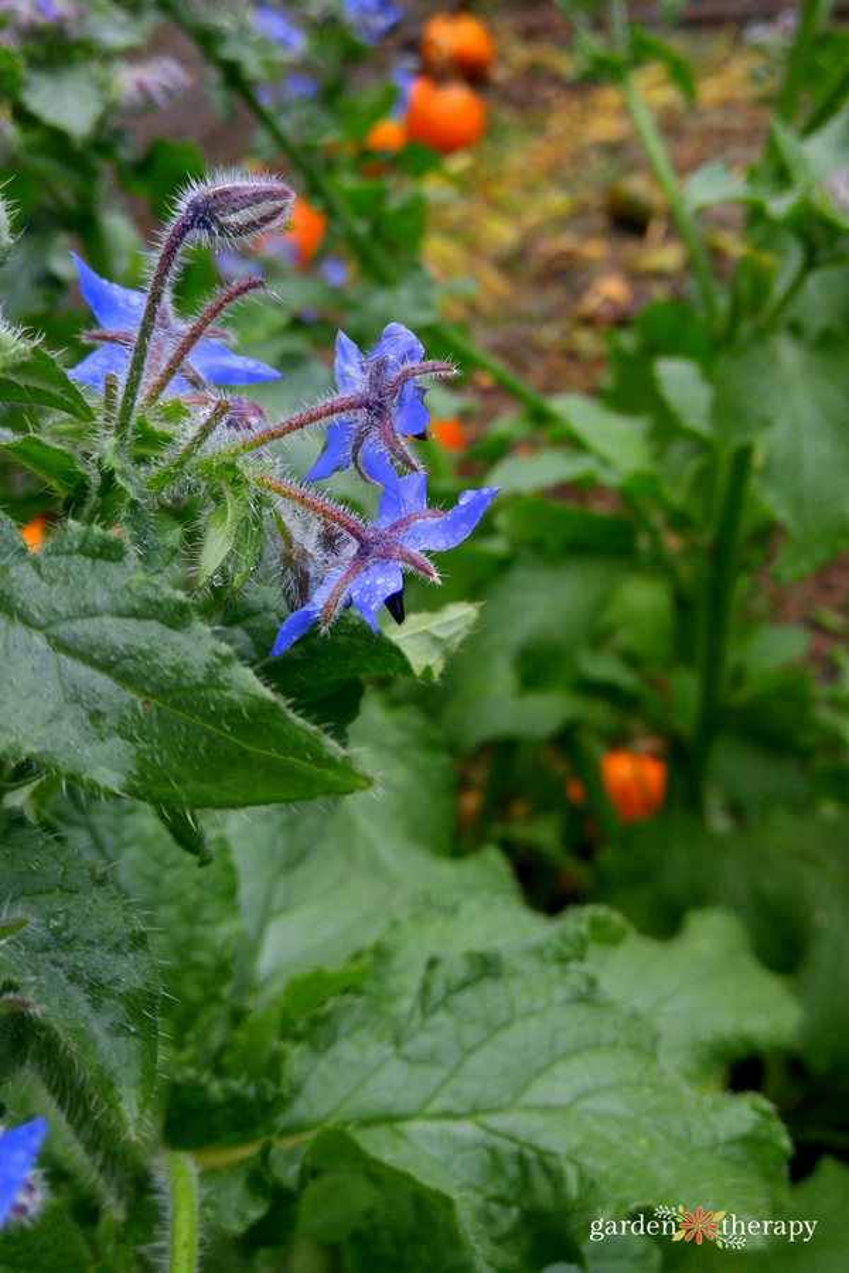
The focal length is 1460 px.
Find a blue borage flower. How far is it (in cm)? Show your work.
Position in the image: (385, 553)
Edge pixels: (272, 655), (495, 488)
Size in the image = sqrt((495 - 272)**2 + (655 - 488)**2) = 279 px
Physical size ~ 2.8 cm
Depth = focal length * physical size / size in the image = 1460 * 2.8 / 279 = 14.7 cm
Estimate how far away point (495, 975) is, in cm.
17.4
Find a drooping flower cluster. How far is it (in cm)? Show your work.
Position in the image: (353, 420)
Edge pixels: (77, 259), (425, 577)
Size in the image = sqrt((425 - 77)**2 + (577 - 259)**2) = 471 px
Physical size ~ 4.8 cm
Depth = focal length * physical size / size in the image = 1460 * 4.8 / 471 = 14.9 cm
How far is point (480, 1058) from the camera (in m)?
0.172
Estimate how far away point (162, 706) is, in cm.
13.3
